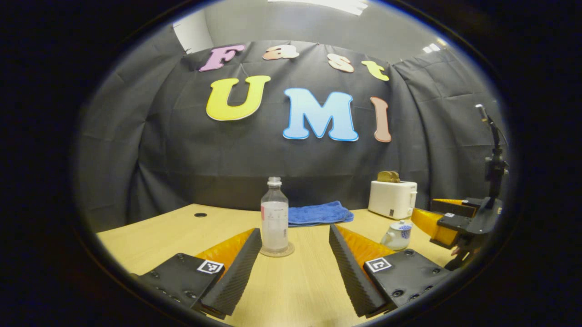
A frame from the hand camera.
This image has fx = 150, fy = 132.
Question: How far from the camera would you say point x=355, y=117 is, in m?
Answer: Approx. 0.458 m

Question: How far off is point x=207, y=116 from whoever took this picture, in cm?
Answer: Approx. 45.0 cm

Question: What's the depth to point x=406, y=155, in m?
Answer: Approx. 0.441 m

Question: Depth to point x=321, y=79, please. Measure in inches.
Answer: Approx. 17.5 in

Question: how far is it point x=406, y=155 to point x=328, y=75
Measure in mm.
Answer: Approx. 468 mm

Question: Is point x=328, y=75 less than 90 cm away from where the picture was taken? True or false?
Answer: True

